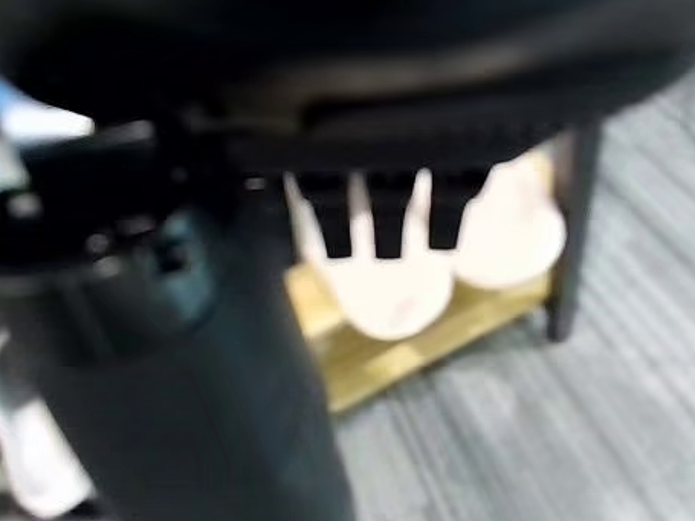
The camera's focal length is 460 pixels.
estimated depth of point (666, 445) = 47.2 cm
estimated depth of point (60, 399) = 7.2 cm
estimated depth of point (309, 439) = 9.3 cm
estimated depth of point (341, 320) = 40.1 cm
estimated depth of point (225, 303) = 7.2 cm
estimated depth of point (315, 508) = 10.0 cm
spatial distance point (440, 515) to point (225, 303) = 56.0 cm
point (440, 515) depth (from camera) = 53.1 cm
